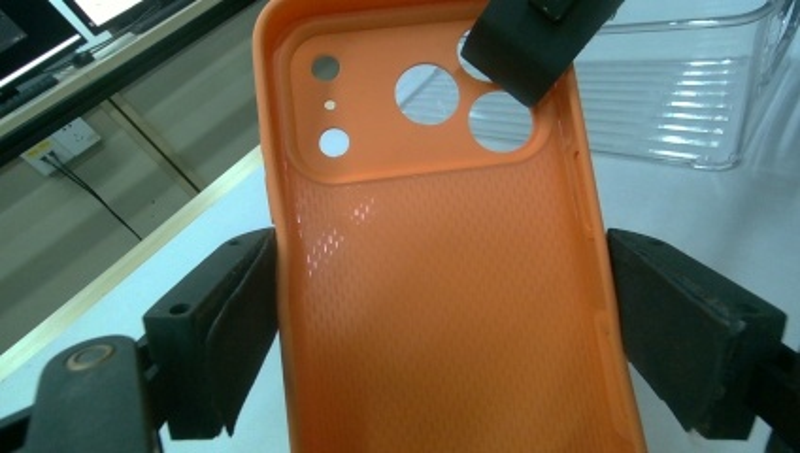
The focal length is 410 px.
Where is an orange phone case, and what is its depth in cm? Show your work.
Location: (451, 344)
Edges: (281, 242), (598, 212)
Size in the image = √((598 - 281)² + (242 - 212)²) = 318 px
Actual size ≈ 6.8 cm
Distance = focal length · actual size / size in the image = 410 · 6.8 / 318 = 8.8 cm
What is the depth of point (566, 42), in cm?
8.0
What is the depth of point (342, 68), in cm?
9.8
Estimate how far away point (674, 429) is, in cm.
13.3
